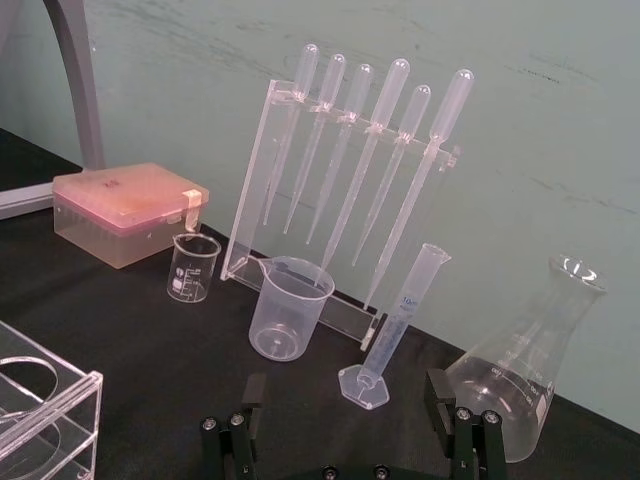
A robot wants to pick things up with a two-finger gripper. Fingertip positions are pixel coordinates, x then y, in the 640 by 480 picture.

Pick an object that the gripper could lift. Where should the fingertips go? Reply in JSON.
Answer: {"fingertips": [[240, 287], [335, 320]]}

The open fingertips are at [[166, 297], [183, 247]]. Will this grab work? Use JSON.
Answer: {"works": true}

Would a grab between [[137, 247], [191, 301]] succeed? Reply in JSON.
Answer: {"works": false, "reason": "blocked"}

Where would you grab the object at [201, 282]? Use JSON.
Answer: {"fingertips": [[166, 248], [221, 301]]}

